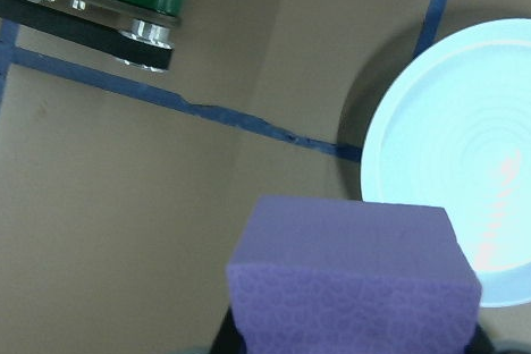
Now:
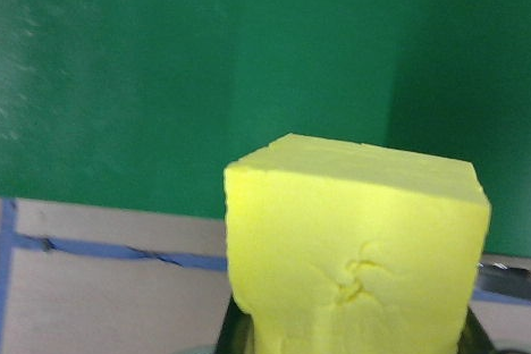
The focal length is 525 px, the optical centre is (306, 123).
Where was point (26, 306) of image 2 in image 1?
out of view
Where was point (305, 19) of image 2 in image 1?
out of view
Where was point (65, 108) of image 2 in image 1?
out of view
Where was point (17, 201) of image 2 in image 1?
out of view
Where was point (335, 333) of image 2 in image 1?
out of view
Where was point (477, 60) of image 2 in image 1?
out of view
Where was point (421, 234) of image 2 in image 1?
out of view
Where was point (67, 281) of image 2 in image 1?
out of view
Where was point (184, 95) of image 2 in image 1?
out of view
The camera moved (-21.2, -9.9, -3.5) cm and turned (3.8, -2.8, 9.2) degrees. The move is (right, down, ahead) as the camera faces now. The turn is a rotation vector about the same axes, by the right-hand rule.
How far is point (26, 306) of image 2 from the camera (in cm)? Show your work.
In image 1: out of view, so can't triangulate
Depth by eye ≈ 33.7 cm
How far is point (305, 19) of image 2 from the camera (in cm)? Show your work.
In image 1: out of view, so can't triangulate
Depth by eye ≈ 26.2 cm
